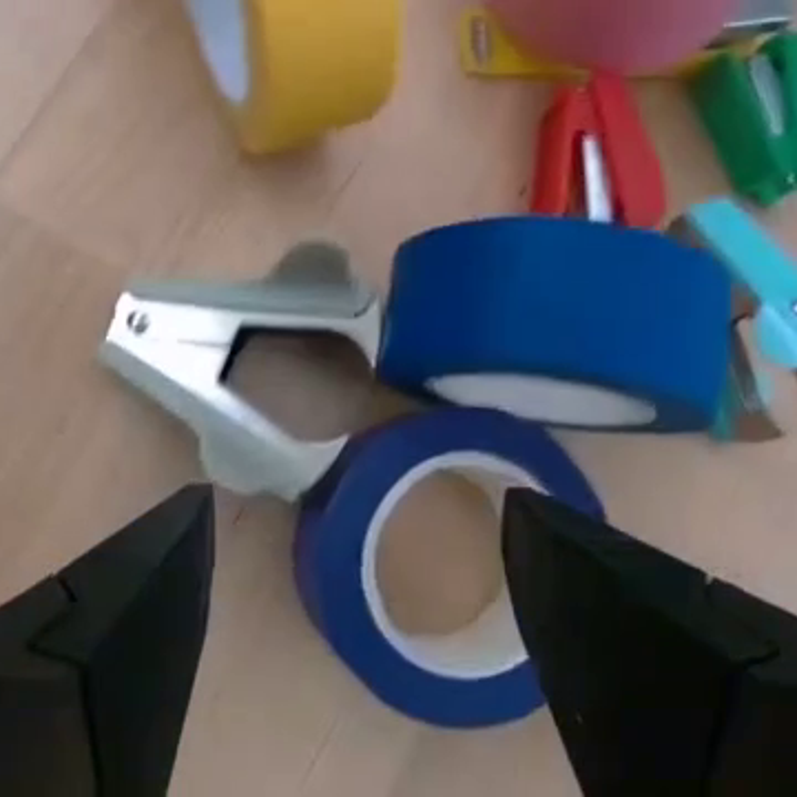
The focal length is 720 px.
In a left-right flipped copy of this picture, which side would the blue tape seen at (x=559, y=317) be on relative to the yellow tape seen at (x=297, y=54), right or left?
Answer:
left
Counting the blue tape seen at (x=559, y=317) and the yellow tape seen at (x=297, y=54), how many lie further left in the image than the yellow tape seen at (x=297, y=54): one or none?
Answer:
none
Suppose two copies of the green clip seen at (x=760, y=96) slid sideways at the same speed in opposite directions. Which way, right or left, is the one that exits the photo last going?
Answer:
left
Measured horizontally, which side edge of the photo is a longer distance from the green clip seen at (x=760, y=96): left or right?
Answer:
left
